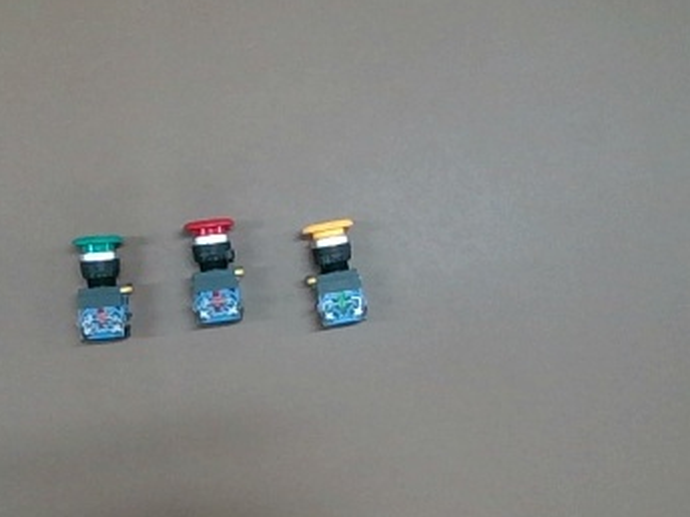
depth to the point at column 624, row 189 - 62.5 cm
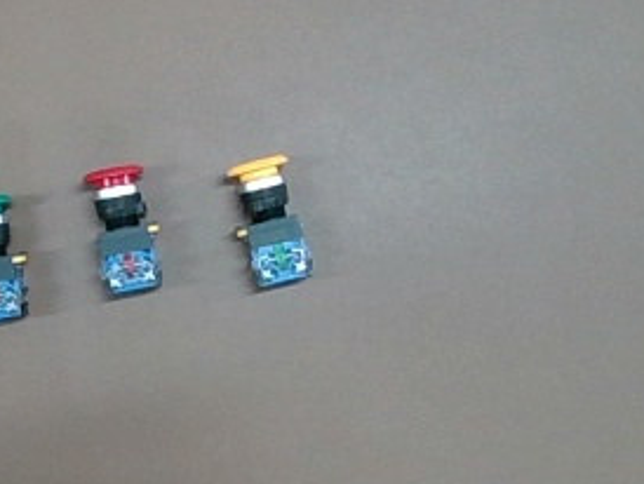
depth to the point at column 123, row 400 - 56.8 cm
